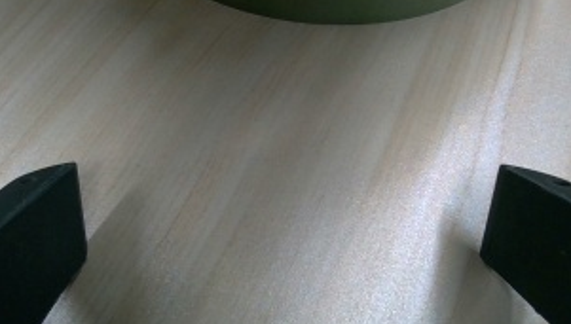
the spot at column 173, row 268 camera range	0.096 m
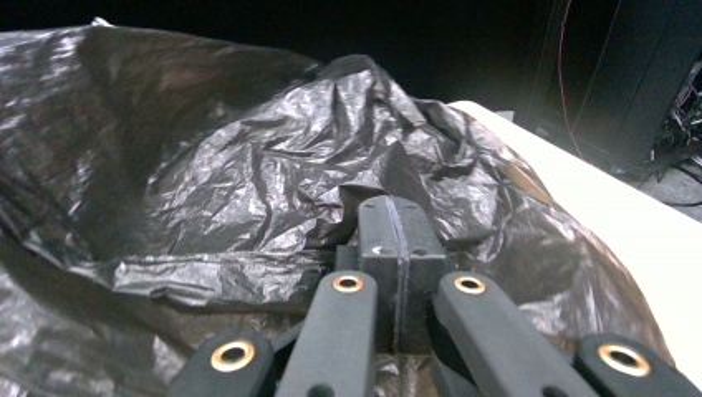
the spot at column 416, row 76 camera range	1.339 m
